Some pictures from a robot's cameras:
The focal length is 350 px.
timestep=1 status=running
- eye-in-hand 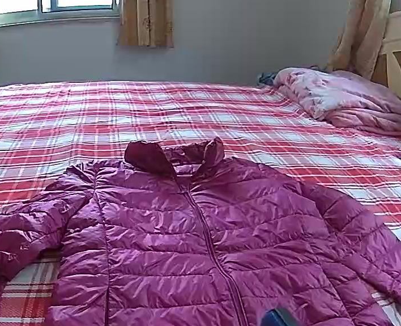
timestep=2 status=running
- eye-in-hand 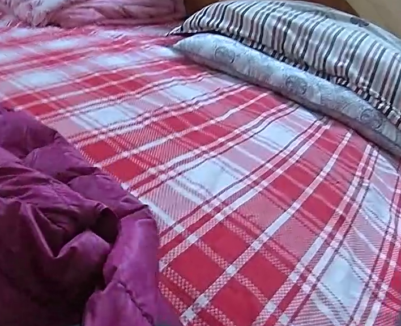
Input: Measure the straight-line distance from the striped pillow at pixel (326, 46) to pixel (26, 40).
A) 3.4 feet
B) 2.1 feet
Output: B
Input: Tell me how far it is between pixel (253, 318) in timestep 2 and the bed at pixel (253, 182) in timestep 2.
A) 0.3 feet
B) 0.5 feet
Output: B
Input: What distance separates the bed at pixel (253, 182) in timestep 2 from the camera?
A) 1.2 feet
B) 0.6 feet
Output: A
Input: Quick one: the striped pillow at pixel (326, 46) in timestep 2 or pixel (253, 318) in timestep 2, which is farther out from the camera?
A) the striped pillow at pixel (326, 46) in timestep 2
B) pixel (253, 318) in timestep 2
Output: A
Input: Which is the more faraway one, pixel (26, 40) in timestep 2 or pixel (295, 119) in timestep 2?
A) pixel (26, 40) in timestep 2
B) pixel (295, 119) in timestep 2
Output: A
